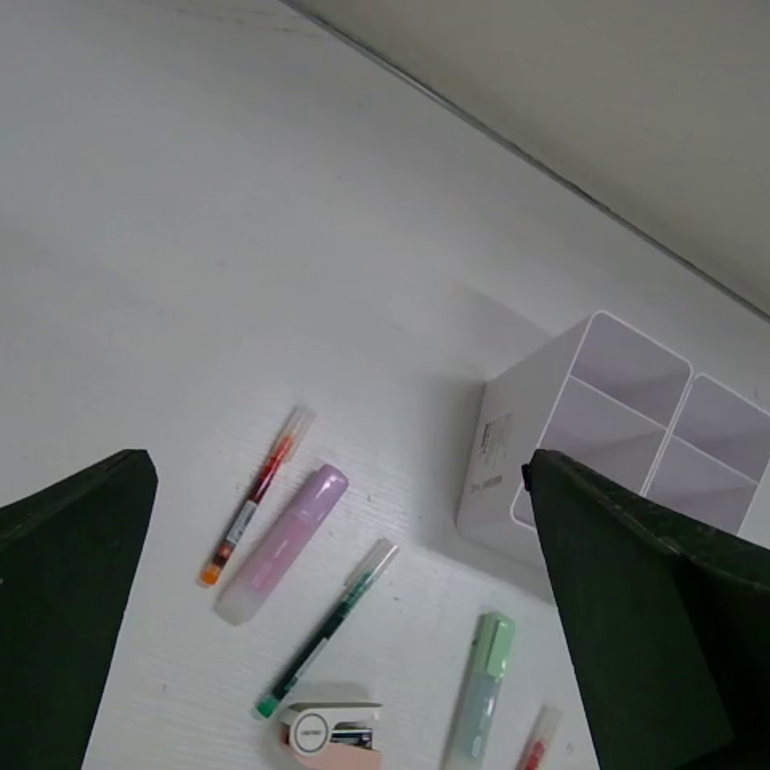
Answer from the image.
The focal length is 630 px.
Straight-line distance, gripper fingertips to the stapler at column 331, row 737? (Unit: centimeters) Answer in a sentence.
I estimate 30 cm.
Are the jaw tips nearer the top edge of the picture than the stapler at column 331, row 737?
Yes.
